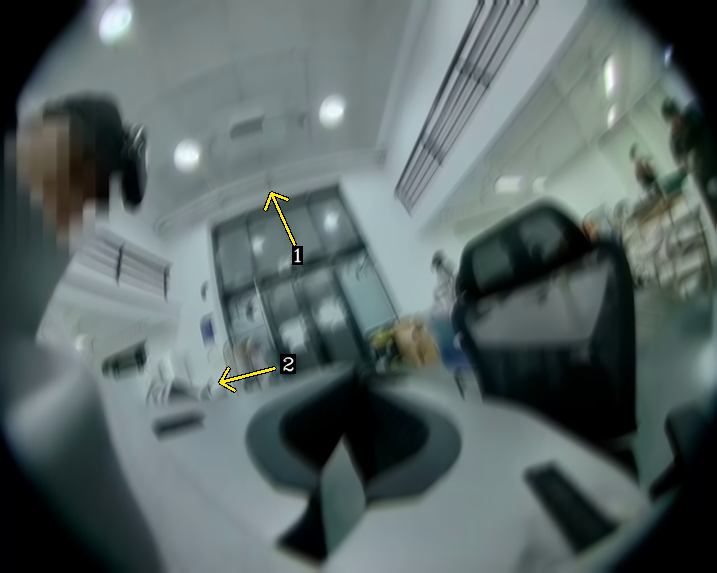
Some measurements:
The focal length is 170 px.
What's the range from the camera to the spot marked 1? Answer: 3.51 meters
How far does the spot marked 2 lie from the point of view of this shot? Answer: 2.46 meters
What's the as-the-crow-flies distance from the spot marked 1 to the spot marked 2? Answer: 4.11 meters
